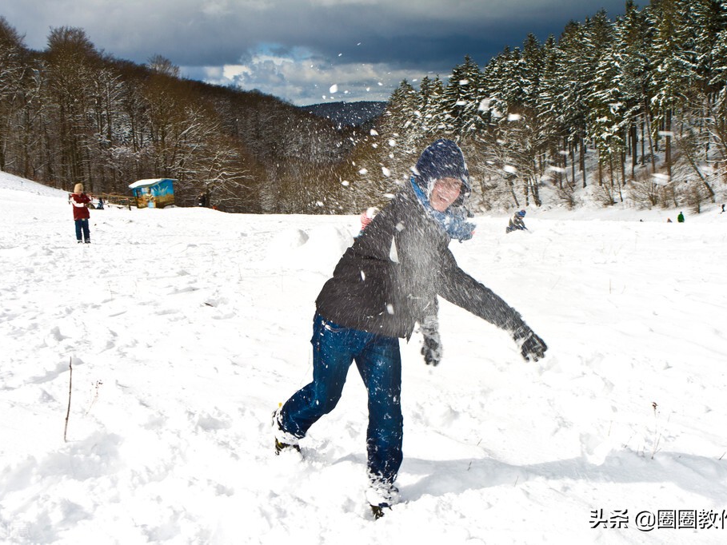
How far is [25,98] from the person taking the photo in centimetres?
5522

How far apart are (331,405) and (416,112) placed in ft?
60.0

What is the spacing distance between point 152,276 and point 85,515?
6.23m

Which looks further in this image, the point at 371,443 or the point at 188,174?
the point at 188,174

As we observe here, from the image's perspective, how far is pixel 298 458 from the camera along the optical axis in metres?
3.05

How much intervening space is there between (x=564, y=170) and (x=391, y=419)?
5956 cm

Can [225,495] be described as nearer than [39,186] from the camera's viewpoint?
Yes

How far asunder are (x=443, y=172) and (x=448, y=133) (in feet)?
96.4

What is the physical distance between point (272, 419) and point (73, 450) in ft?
3.88

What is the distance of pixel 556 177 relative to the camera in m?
55.2

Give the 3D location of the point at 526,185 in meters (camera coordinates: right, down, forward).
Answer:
(16.51, -8.79, 49.48)

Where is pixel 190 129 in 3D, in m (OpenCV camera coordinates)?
(-18.50, -15.29, 52.53)

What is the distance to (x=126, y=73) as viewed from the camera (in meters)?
77.2

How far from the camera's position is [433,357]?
2.99 metres

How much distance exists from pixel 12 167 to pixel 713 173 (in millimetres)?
67253

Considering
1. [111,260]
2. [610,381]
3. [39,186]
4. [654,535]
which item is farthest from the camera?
[39,186]

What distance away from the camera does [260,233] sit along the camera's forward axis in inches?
696

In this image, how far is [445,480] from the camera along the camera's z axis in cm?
298

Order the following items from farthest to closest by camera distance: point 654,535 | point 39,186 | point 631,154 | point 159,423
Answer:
point 631,154 → point 39,186 → point 159,423 → point 654,535

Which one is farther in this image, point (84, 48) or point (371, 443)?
point (84, 48)

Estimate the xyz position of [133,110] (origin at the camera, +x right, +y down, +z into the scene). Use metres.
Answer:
(-29.41, -20.76, 62.89)

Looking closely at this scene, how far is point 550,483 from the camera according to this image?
2.99m

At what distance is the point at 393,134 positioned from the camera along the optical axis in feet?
51.1
